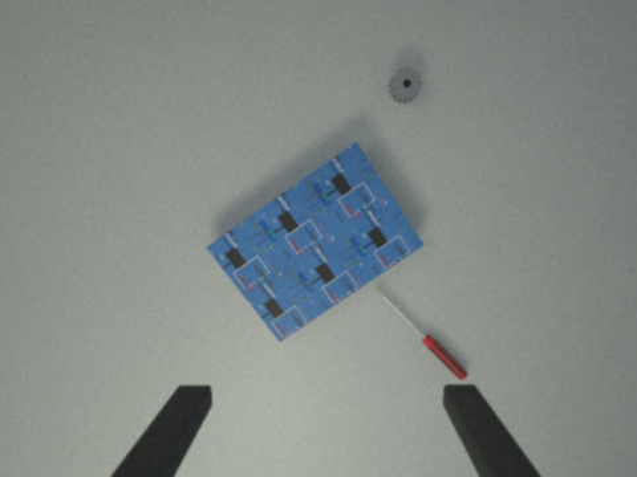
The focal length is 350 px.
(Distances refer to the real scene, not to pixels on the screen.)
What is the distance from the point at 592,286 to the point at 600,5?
0.991 ft

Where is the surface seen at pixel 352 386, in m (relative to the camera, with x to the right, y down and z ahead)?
(0.041, 0.176, 0.416)

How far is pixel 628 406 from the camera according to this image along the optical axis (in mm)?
416

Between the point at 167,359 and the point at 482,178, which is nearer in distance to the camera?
the point at 482,178

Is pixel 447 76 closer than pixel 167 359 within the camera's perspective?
Yes

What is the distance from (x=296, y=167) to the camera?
37.6 cm

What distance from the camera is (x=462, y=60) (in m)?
0.356

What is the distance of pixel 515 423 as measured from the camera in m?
0.421

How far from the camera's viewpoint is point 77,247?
394 mm

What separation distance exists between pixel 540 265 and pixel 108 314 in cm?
49.3

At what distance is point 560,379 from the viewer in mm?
411

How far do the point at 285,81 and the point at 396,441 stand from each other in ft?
1.433

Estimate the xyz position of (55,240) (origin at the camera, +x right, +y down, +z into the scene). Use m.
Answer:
(-0.281, 0.002, 0.393)

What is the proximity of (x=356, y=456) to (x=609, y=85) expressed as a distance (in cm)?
51.2

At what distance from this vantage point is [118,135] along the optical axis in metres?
0.374

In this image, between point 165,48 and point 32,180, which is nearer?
point 165,48

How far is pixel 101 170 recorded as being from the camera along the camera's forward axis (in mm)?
380
